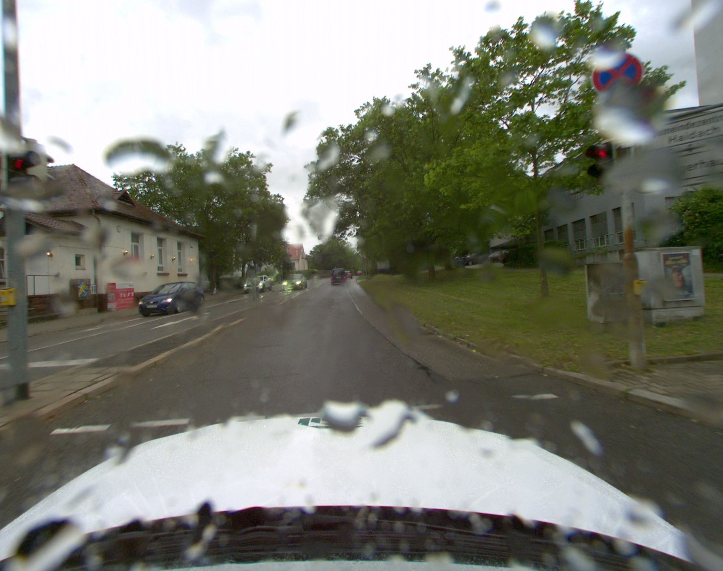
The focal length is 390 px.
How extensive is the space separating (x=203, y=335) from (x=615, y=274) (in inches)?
332

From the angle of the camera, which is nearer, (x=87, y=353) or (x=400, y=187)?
(x=87, y=353)

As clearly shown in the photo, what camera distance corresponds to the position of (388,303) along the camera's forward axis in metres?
17.6

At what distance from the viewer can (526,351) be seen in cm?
659

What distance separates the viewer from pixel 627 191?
219 inches

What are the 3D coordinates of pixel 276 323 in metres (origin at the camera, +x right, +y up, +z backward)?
(-2.53, -1.09, -11.13)

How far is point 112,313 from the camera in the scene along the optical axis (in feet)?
60.9

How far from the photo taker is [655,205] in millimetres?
23095

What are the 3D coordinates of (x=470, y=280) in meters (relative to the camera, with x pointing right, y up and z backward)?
(6.18, 0.29, -23.29)

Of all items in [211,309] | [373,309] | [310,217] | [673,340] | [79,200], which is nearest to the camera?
[673,340]

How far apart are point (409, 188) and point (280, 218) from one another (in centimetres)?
1876

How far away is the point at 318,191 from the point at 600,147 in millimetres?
23676

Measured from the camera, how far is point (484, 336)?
317 inches

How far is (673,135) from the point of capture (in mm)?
5219

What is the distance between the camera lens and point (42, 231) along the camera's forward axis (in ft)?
54.5

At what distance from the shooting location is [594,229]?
2946 centimetres

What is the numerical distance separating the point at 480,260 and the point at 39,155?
57.7m

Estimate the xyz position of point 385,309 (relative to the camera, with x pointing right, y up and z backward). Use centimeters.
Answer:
(82, -89, -1510)

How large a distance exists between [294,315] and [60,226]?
12852 millimetres

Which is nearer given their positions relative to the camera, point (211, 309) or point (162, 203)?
point (211, 309)

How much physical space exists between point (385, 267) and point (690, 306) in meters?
41.1

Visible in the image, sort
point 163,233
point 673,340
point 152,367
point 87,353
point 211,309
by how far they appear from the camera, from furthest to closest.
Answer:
point 163,233 → point 211,309 → point 87,353 → point 673,340 → point 152,367

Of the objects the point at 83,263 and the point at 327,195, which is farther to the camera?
the point at 327,195
